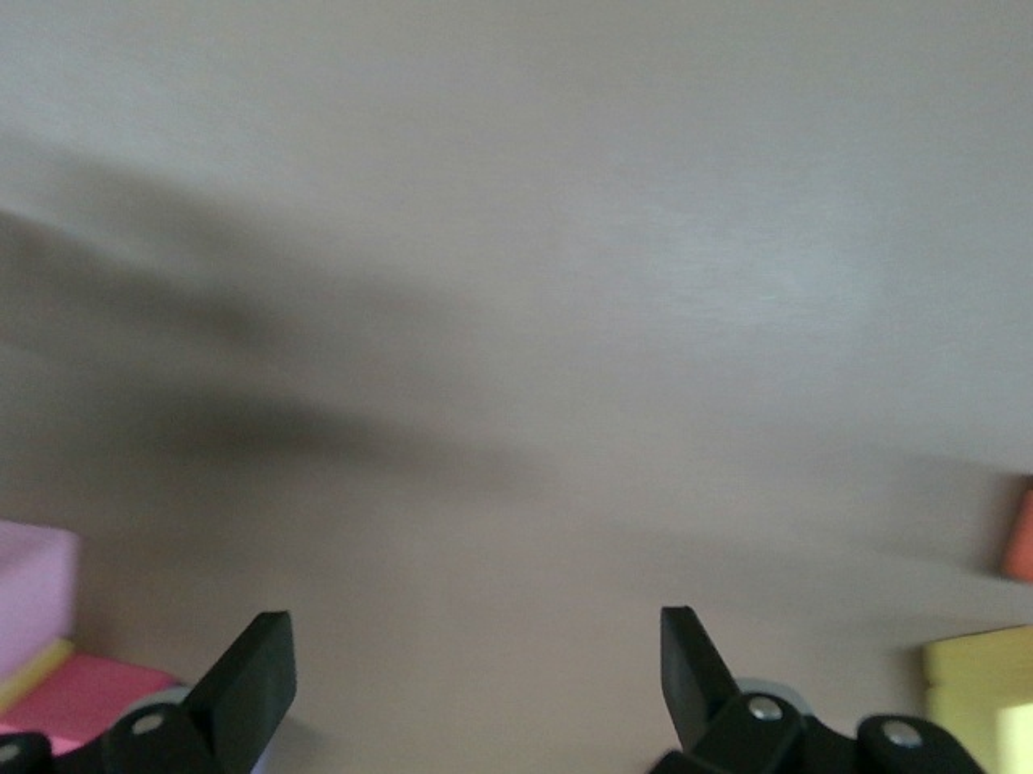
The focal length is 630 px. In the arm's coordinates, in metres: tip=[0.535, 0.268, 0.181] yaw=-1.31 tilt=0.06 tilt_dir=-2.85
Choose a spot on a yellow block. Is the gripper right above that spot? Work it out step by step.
Yellow block: pixel (55, 653)
Going straight down, the gripper lands at: (496, 440)
Offset right in the picture ≈ -0.252 m
Offset up in the picture ≈ -0.120 m
Picture right, in the arm's axes = (cos(yaw), sin(yaw)) = (cos(-1.31), sin(-1.31)) = (0.258, -0.966)
Picture up, in the arm's axes = (-sin(yaw), cos(yaw)) = (0.966, 0.258)
Move = offset right · picture right + offset up · picture up = -0.252 · (0.258, -0.966) + (-0.120) · (0.966, 0.258) = (-0.181, 0.212) m
Target = tip + move = (0.535, 0.268) + (-0.181, 0.212) = (0.354, 0.480) m
Distance to move = √((-0.181)² + 0.212²) = 0.279 m
Lined up (within 0.02 m)? 0.279 ≥ 0.02, so no
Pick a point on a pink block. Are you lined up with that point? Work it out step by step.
Pink block: pixel (37, 555)
Going straight down, the gripper lands at: (496, 440)
Offset right in the picture ≈ -0.246 m
Offset up in the picture ≈ -0.056 m
Picture right, in the arm's axes = (cos(yaw), sin(yaw)) = (cos(-1.31), sin(-1.31)) = (0.258, -0.966)
Picture up, in the arm's axes = (-sin(yaw), cos(yaw)) = (0.966, 0.258)
Move = offset right · picture right + offset up · picture up = -0.246 · (0.258, -0.966) + (-0.056) · (0.966, 0.258) = (-0.118, 0.223) m
Target = tip + move = (0.535, 0.268) + (-0.118, 0.223) = (0.417, 0.491) m
Distance to move = √((-0.118)² + 0.223²) = 0.252 m
Lined up (within 0.02 m)? 0.252 ≥ 0.02, so no
